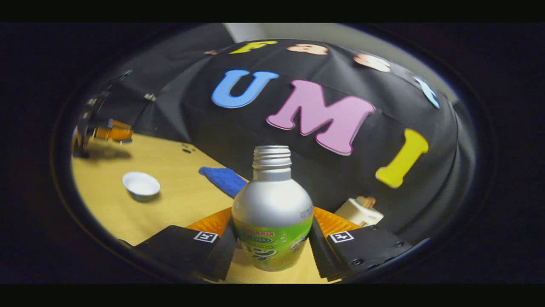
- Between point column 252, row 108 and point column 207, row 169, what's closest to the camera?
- Point column 207, row 169
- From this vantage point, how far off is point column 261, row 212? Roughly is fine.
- 81 millimeters
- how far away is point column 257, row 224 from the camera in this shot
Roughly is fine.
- 79 millimeters
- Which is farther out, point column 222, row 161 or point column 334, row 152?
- Point column 222, row 161
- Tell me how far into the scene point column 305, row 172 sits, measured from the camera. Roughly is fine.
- 528 millimeters
